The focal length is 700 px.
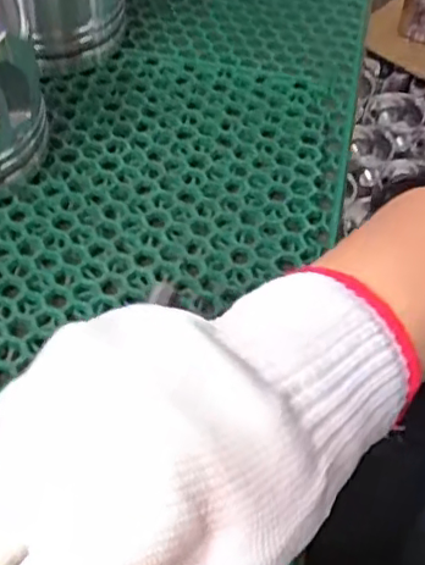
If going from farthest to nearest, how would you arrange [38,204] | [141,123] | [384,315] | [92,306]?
[141,123] > [38,204] > [92,306] > [384,315]

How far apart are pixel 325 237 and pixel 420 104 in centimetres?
89.3

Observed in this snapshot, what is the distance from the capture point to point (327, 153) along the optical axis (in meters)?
0.36

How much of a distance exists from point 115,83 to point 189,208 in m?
0.09

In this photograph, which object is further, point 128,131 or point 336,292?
point 128,131

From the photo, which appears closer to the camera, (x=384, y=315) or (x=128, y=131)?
(x=384, y=315)

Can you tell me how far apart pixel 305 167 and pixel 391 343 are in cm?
17.0

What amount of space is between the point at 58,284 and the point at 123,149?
3.42 inches

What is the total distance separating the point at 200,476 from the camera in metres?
0.15

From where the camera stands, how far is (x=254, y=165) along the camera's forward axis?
1.163 feet

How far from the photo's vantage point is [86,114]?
0.37 metres

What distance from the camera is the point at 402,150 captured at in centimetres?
109.9

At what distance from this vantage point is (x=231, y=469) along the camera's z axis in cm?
15.1

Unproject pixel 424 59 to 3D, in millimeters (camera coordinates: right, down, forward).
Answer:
(339, -355, 1174)

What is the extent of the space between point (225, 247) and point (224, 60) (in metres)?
0.13

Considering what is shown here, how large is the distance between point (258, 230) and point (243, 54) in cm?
13.3

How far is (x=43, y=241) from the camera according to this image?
31.7 centimetres

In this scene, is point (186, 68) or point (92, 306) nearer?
point (92, 306)

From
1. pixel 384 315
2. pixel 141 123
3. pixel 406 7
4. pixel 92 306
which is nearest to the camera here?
pixel 384 315

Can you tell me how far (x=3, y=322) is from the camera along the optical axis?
11.44 inches

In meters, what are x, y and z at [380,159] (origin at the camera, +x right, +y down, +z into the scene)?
(0.250, -0.182, 1.079)

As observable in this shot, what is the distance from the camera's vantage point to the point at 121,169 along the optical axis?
13.67 inches

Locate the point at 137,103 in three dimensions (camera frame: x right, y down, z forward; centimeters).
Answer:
(-3.9, -9.2, 37.3)
